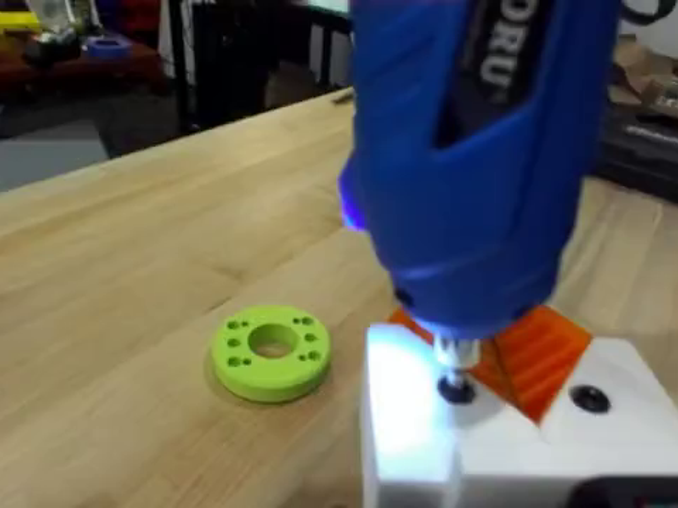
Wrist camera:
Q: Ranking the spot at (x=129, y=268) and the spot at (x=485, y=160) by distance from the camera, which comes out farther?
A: spot at (x=129, y=268)
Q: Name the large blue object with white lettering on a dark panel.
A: A power screwdriver
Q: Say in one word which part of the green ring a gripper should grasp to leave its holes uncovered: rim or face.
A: Rim
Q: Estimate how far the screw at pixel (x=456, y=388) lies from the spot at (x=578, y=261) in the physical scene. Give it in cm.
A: 47.3
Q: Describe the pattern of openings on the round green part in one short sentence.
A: It has a large central hole with smaller holes on either side of it.
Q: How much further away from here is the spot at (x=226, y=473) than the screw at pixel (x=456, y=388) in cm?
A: 20.3
